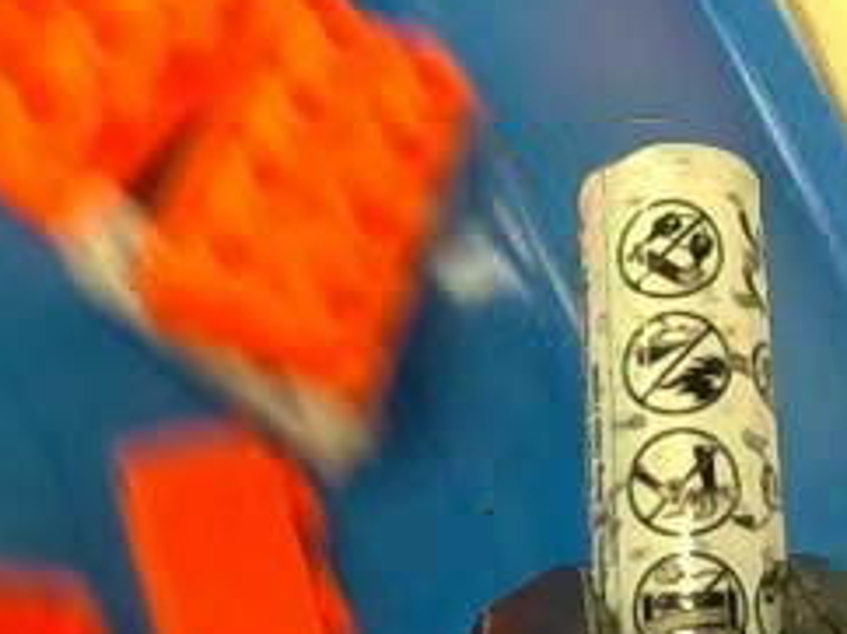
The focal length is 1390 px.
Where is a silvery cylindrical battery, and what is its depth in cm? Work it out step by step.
Position in the image: (684, 446)
Opposite edges: (589, 478), (778, 471)
Size in pixels = √((778 - 589)² + (478 - 471)²) = 189 px
Physical size ≈ 1.4 cm
Distance = focal length · physical size / size in pixels = 1390 · 1.4 / 189 = 10.3 cm
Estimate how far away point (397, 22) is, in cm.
20.7
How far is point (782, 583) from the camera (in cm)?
9.5
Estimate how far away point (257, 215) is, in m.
0.184
